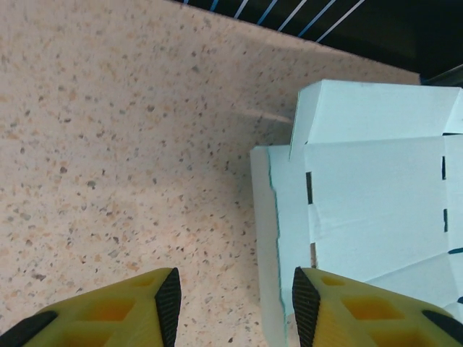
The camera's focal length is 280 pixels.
Operator: Is the paper box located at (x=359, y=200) sitting left or right of the fingertips?
Robot: Right, that's it.
Operator: If I'm looking through this camera, how far away is the paper box in inches?
Robot: The paper box sits about 7.7 in away.
